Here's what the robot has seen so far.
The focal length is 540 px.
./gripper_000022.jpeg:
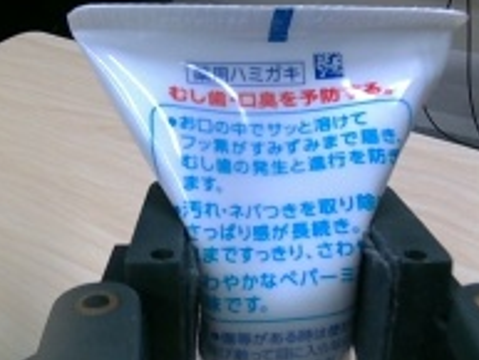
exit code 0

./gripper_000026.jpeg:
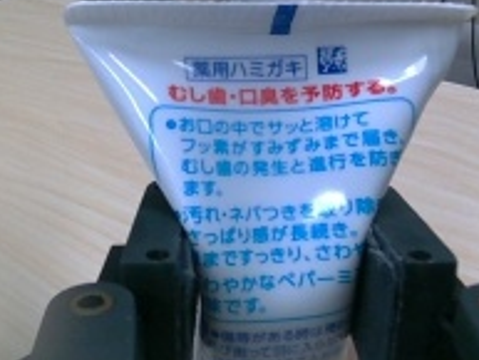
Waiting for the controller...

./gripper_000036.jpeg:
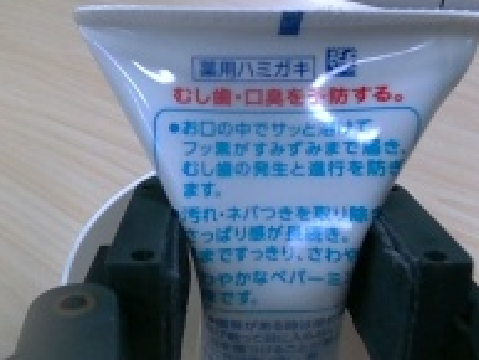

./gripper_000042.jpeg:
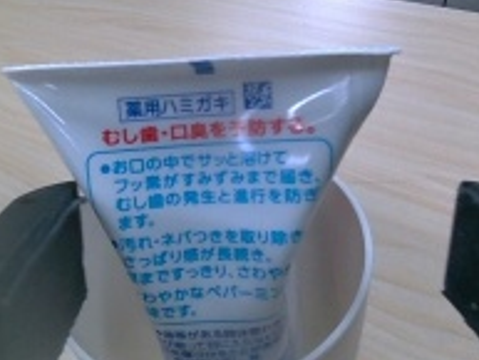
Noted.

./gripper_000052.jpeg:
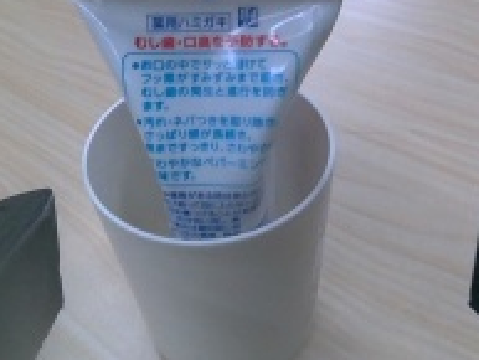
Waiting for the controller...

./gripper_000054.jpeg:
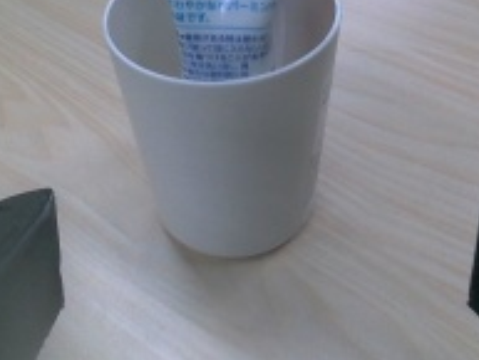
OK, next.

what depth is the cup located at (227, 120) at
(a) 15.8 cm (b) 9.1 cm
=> a
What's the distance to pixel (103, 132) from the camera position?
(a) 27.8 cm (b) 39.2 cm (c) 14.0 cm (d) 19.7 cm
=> a
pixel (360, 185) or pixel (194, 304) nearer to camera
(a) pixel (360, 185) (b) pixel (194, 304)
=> b
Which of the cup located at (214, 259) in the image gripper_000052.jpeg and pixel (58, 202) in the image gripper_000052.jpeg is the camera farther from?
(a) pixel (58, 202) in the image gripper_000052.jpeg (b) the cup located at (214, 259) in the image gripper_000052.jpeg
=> a
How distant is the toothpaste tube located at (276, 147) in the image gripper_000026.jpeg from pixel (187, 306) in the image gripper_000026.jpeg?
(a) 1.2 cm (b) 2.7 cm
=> b
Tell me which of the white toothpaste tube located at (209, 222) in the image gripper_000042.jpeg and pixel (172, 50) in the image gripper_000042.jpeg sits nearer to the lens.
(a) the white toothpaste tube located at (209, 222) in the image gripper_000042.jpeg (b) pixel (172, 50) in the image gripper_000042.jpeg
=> a
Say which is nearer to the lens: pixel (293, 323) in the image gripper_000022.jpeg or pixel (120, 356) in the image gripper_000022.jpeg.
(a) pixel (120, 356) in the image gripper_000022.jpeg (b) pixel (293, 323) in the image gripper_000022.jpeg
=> a
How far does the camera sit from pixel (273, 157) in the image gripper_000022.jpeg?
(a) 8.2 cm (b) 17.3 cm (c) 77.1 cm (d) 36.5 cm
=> a
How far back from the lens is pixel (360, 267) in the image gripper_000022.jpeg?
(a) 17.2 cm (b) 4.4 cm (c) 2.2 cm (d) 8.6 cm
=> d
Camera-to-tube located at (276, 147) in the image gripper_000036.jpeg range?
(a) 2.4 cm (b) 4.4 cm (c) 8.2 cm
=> c
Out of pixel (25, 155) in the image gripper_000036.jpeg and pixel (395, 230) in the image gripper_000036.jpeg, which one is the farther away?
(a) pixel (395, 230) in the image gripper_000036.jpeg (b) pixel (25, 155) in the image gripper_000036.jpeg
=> b
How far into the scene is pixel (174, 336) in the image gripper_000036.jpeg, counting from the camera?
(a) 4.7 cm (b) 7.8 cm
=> b
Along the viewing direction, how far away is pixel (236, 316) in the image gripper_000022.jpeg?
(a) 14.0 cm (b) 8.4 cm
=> b
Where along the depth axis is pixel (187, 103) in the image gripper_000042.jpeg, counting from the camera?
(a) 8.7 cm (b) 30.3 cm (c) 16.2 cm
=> a
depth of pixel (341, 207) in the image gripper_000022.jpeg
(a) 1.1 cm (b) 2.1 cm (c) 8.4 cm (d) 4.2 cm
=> c
